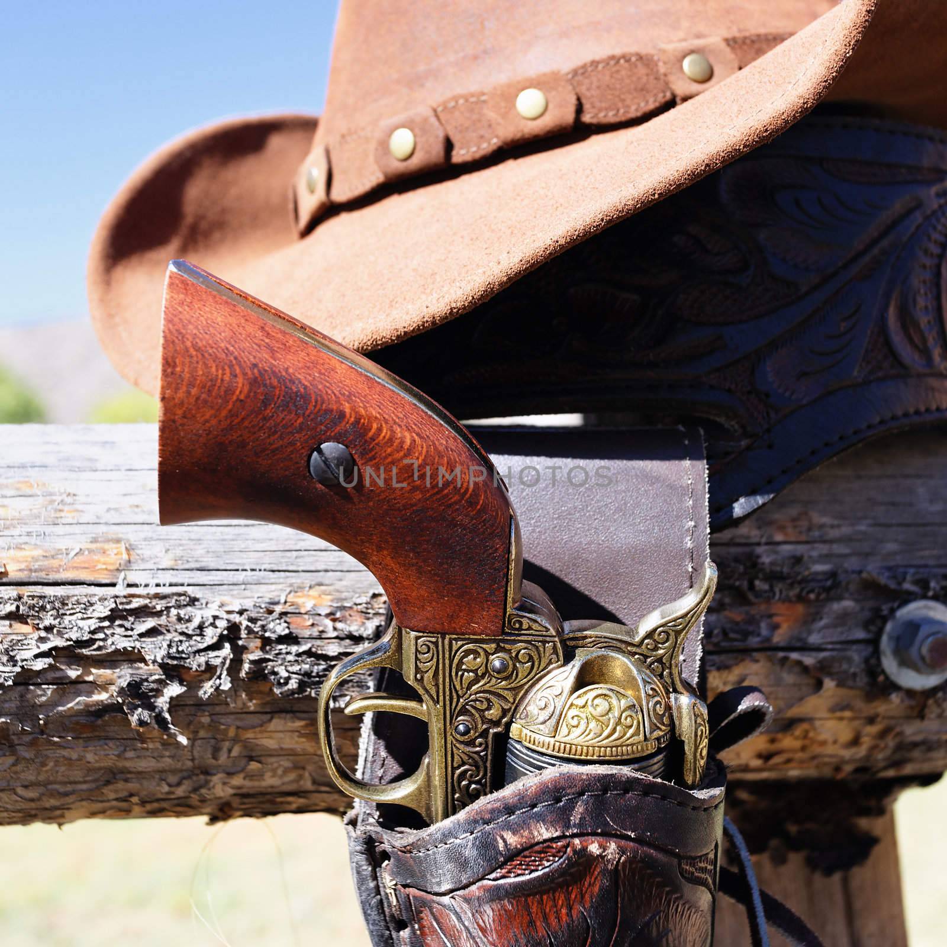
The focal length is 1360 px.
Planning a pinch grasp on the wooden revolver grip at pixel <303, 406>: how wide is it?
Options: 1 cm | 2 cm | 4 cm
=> 4 cm
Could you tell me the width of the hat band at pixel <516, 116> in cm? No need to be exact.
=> 2 cm
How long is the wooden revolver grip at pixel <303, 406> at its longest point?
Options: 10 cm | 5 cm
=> 10 cm
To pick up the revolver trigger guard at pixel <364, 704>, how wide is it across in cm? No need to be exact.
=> 3 cm
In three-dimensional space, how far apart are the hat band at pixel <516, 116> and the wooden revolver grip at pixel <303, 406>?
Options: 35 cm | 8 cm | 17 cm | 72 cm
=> 17 cm
